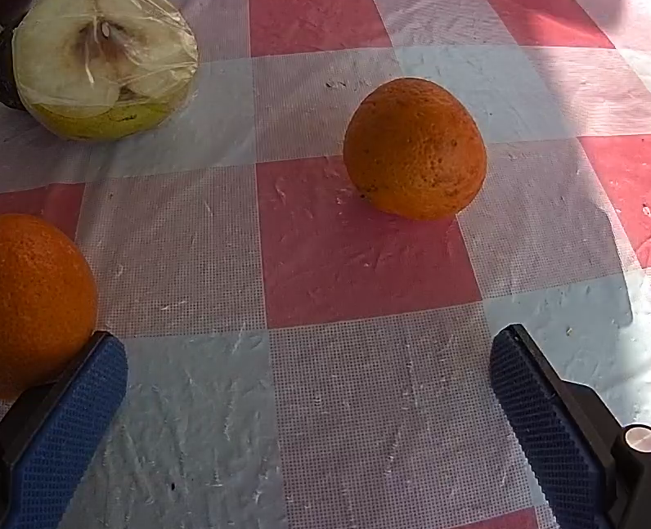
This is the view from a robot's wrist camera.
Seen from the camera, the point at <142, 496> lies at a depth of 4in.
Seen from the camera, the point at <357, 72> lies further off than the point at <513, 400> by about 3in.
The camera sees the point at <107, 420> at a depth of 4in.
The point at <516, 462> lies at roughly 4in from the camera.
Between the point at <32, 325> and the point at <642, 474>, the object deeper in the scene is the point at <32, 325>.
Straight-line distance, the point at <516, 462> to the point at <642, 474>: 2in.
